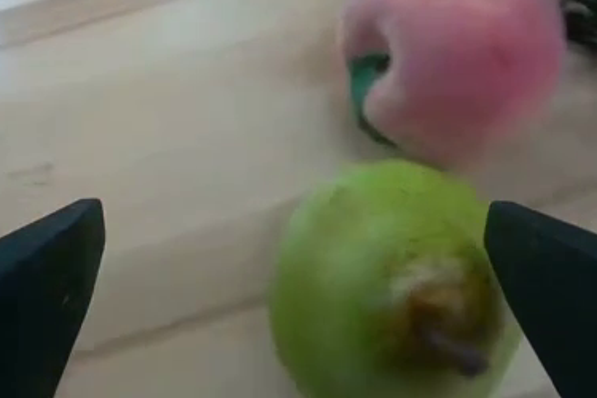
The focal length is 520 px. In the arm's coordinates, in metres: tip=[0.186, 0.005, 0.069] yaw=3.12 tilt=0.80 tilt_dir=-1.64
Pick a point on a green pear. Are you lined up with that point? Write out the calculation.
Green pear: at (390, 287)
Spot straight below the gripper: (282, 258)
Gap right in the image: about 0.023 m
Gap up in the image: about -0.011 m
Image right, in the arm's axes = (cos(yaw), sin(yaw)) = (cos(3.12), sin(3.12)) = (-1.000, 0.022)
Image up, in the arm's axes = (-sin(yaw), cos(yaw)) = (-0.022, -1.000)
Move = gap right * image right + gap up * image up = 0.023 * (-1.000, 0.022) + (-0.011) * (-0.022, -1.000) = (-0.023, 0.012) m
Goal = tip + move = (0.186, 0.005) + (-0.023, 0.012) = (0.163, 0.017) m
Length of the move = sqrt((-0.023)^2 + 0.012^2) = 0.026 m
Lined up (within 0.02 m)? 0.026 >= 0.02, so no
